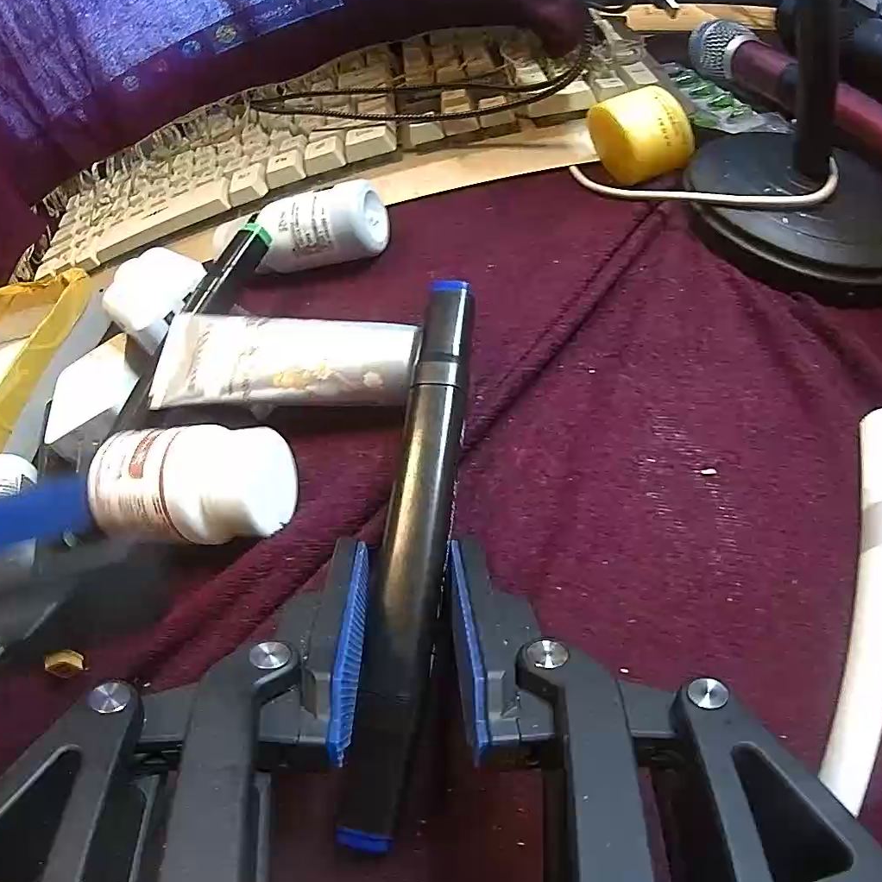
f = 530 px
Prompt: The black marker — how wide is it in reality?
Response: 15mm

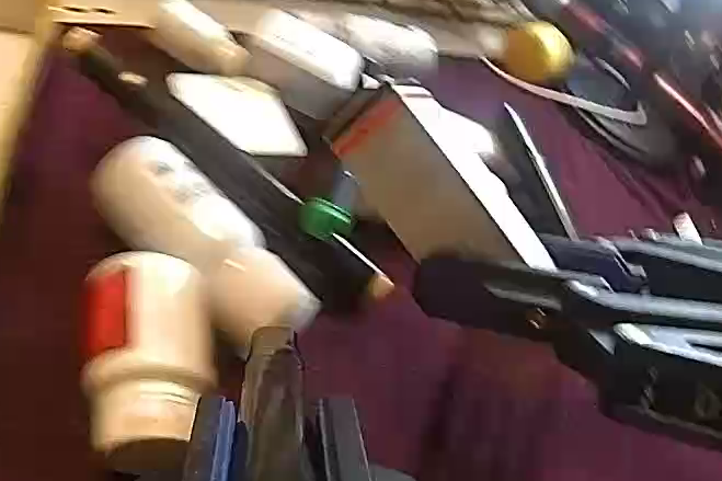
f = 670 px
Prompt: The carton — how wide is it in reality?
Response: 32mm

